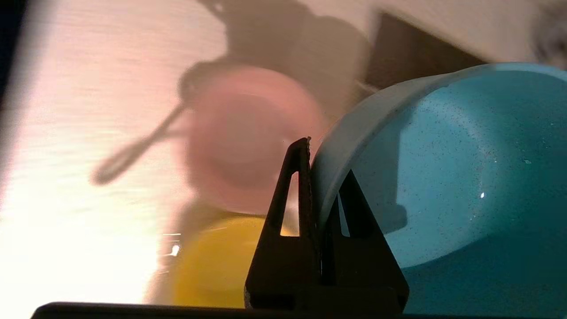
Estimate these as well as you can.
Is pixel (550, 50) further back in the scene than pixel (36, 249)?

Yes

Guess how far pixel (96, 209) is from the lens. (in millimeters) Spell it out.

Two hundred fifty-five millimetres

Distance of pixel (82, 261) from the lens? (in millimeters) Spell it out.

Two hundred fifty-seven millimetres

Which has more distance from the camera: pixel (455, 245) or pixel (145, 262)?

Pixel (145, 262)

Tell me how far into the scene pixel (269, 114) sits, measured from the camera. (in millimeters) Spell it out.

Two hundred eighty-five millimetres

